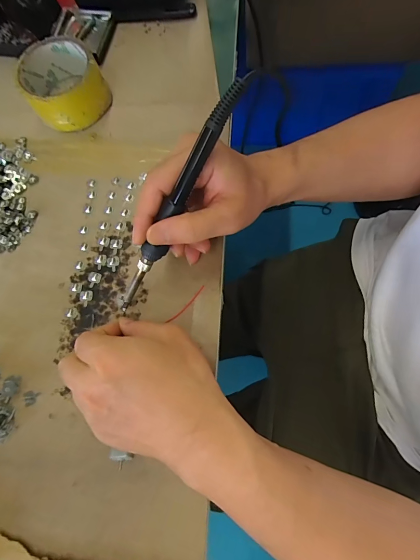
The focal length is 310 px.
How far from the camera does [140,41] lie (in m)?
0.39

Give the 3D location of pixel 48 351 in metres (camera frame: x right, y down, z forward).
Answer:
(-0.151, 0.067, 0.292)

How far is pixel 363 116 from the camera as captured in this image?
31.2 cm

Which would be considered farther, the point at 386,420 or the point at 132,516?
the point at 386,420

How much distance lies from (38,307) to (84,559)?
21.3cm

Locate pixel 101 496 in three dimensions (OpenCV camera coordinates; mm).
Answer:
(-90, 179, 257)

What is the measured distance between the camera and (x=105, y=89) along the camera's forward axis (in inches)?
13.93

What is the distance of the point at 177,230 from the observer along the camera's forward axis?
230mm

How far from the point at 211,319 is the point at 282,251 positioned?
0.33 meters

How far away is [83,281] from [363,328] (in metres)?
0.32

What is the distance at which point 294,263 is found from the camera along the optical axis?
50.7 cm

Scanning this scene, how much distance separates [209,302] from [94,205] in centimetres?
16.2

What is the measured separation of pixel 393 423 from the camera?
0.36 meters

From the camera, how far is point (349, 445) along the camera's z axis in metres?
0.37

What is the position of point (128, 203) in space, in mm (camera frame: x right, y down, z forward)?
(-85, -80, 326)

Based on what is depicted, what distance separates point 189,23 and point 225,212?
0.30 metres

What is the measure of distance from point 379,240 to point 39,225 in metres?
0.41

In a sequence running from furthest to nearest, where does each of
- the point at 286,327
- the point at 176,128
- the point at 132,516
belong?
1. the point at 286,327
2. the point at 176,128
3. the point at 132,516

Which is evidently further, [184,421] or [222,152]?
[222,152]

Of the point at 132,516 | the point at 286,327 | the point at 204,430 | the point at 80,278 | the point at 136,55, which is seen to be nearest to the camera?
the point at 204,430

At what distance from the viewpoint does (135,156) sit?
339 mm

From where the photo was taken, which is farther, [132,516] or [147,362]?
[132,516]

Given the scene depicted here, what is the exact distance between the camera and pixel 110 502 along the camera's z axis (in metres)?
0.26
